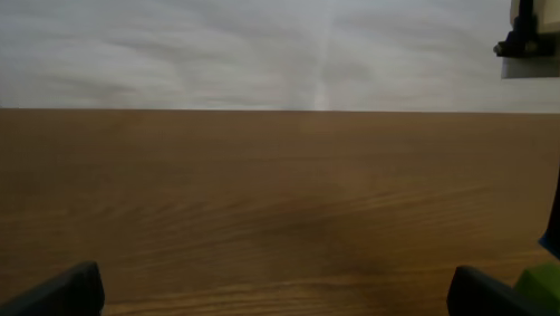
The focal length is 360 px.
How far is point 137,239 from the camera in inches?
13.66

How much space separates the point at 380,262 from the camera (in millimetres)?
360

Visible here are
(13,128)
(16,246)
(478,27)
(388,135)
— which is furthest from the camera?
(478,27)

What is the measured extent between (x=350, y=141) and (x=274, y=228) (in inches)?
10.27

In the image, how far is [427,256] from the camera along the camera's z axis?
0.377 meters

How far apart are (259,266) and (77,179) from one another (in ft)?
0.806

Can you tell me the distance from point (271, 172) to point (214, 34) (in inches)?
10.04

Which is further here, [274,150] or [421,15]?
[421,15]

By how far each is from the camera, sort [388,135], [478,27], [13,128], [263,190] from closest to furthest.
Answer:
[263,190]
[13,128]
[388,135]
[478,27]

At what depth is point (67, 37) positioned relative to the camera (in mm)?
527

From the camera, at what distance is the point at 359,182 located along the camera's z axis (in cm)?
48.8

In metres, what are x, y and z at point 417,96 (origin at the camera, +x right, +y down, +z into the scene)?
(0.276, -0.123, 0.729)

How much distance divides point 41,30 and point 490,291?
626mm

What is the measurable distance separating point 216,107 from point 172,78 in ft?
0.300

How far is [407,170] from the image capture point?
0.533 m

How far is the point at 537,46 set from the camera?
0.663ft

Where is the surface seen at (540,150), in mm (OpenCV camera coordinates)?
(467, -14, 655)

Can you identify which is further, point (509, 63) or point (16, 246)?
point (16, 246)

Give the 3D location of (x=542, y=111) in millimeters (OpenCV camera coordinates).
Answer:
(605, -108, 840)

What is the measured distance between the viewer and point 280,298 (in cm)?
30.8

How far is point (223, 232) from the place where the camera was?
0.370 m

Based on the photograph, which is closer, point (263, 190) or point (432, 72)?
point (263, 190)

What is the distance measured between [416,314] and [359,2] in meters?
0.489
